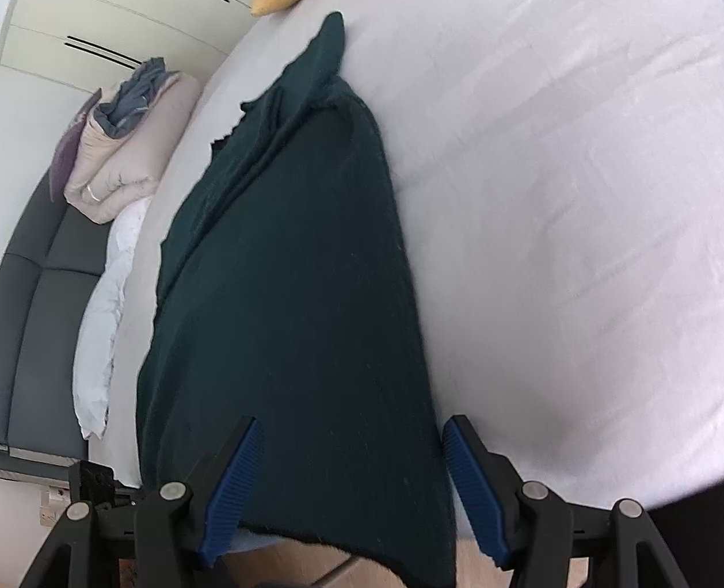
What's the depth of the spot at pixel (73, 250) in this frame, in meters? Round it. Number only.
1.3
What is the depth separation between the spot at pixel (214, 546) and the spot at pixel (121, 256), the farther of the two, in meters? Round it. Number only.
1.1
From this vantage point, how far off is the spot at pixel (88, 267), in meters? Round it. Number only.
1.4
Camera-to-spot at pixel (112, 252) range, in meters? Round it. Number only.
1.3
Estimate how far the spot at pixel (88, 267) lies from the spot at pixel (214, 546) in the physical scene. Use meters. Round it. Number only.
1.9
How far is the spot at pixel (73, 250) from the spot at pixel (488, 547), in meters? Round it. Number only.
2.0
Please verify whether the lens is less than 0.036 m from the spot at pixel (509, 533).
No
